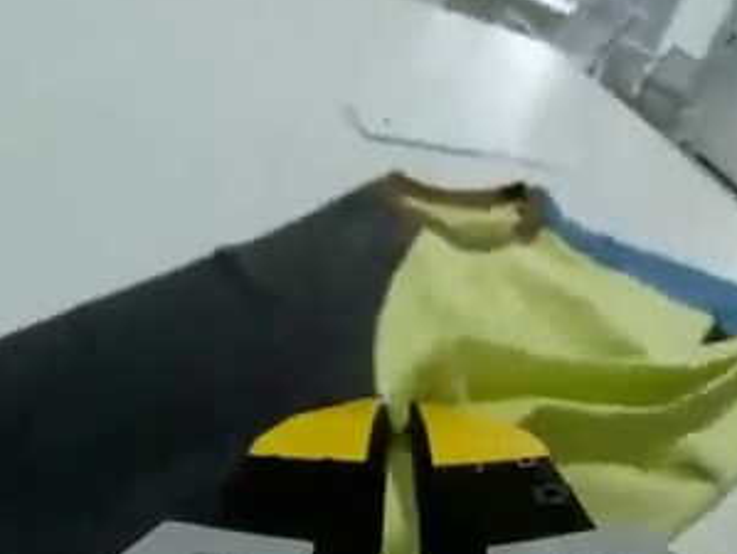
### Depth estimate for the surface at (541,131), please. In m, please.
approx. 0.607 metres

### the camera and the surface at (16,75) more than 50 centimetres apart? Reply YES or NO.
NO

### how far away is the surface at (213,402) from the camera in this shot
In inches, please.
approx. 7.8 inches

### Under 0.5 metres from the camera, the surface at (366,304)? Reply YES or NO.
YES

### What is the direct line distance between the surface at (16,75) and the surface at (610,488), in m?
approx. 0.456 metres

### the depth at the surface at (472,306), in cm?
approx. 30.0 centimetres

